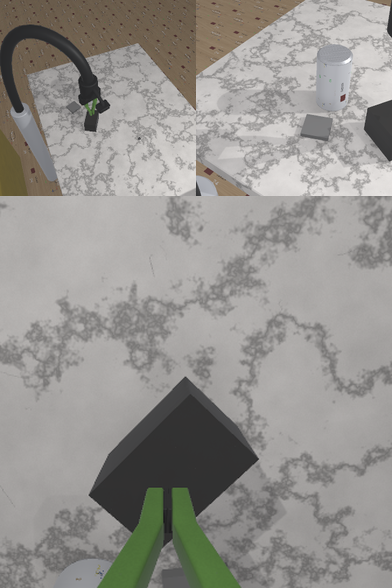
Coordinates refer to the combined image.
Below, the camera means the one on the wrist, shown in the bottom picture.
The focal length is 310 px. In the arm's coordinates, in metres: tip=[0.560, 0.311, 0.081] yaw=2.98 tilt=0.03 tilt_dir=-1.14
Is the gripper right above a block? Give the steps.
Block: at (174, 457)
Going straight down, the gripper lands at: (167, 476)
Error right in the picture ≈ 0.004 m
Error up in the picture ≈ 0.012 m
Picture right, in the arm's axes = (cos(yaw), sin(yaw)) = (cos(2.98), sin(2.98)) = (-0.987, 0.161)
Picture up, in the arm's axes = (-sin(yaw), cos(yaw)) = (-0.161, -0.987)
Move = error right * picture right + error up * picture up = 0.004 * (-0.987, 0.161) + 0.012 * (-0.161, -0.987) = (-0.006, -0.011) m
New position = tip + move = (0.560, 0.311) + (-0.006, -0.011) = (0.554, 0.300) m
Length of the move = sqrt((-0.006)^2 + (-0.011)^2) = 0.013 m
Lined up (within 0.02 m)? 0.013 < 0.02, so yes
